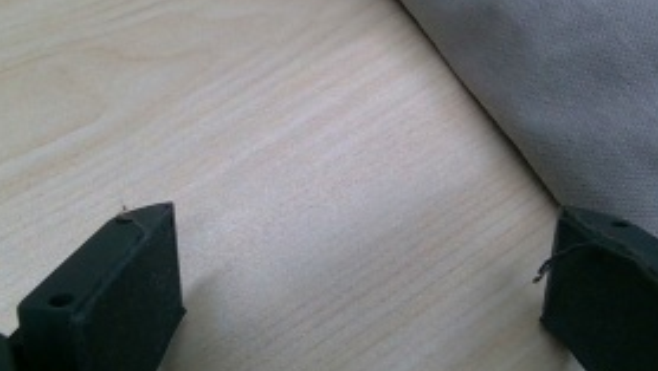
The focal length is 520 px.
What's the distance to the surface at (474, 272) from the camera position?
A: 72 millimeters
B: 111 millimeters
C: 170 millimeters
-> B
Figure out whether the surface at (325, 50) or the surface at (533, 334) is nearer the camera.
A: the surface at (325, 50)
B: the surface at (533, 334)
-> B
Is the surface at (195, 31) less than 300 millimeters away from where the picture was taken?
A: Yes
B: No
-> A
The surface at (133, 86) is less than 200 millimeters from camera, true?
A: No
B: Yes
-> B
Could you estimate how far the surface at (512, 5) is from the camera?
A: 63 millimeters
B: 120 millimeters
-> B
The surface at (474, 272) from the surface at (512, 5), distance?
A: 33 millimeters
B: 62 millimeters
-> B
The surface at (128, 152) from the surface at (195, 31), distance?
A: 78 millimeters
B: 43 millimeters
C: 23 millimeters
D: 13 millimeters
-> B
